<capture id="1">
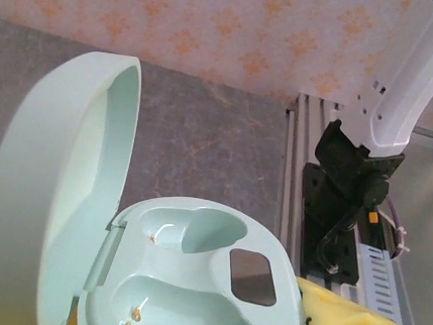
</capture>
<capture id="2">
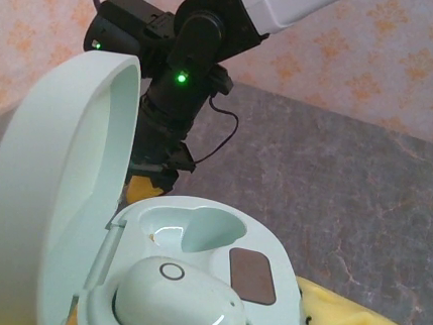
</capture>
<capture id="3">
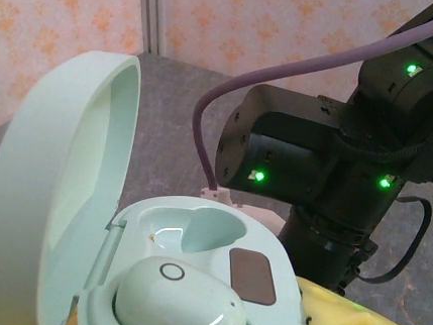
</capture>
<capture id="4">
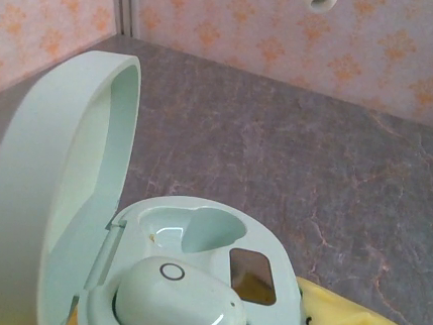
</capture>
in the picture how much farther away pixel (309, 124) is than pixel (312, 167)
approx. 3.3 in
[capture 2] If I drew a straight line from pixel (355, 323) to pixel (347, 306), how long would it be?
approx. 0.2 in
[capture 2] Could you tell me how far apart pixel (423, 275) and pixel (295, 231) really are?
approx. 5.6 in
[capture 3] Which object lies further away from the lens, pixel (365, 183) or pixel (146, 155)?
pixel (146, 155)
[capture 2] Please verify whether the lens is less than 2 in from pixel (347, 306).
no
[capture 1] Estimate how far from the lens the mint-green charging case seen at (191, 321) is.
approx. 2.9 in
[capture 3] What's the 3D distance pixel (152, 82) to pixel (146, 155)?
approx. 9.6 in
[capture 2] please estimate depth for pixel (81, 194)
approx. 3.5 in
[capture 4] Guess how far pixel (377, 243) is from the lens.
approx. 18.3 in
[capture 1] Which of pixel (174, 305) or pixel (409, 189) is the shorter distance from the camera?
pixel (174, 305)
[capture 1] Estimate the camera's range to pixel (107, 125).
approx. 3.8 in
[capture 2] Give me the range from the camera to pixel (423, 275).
approx. 17.6 in
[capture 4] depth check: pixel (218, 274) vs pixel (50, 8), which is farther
pixel (50, 8)
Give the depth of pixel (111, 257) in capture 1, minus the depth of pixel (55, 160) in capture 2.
1.1 in
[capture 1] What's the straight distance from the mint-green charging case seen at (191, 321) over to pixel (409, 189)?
approx. 26.0 in
